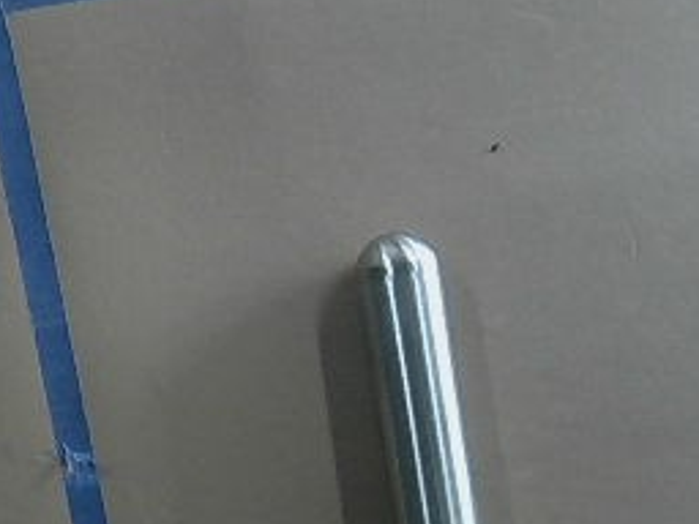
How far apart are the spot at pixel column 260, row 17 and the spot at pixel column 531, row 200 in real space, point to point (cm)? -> 9.4 cm.
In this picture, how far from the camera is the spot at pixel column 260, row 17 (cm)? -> 36.4 cm.
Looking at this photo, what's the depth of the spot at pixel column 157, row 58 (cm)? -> 35.9 cm.
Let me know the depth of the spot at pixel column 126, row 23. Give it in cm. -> 35.7 cm.
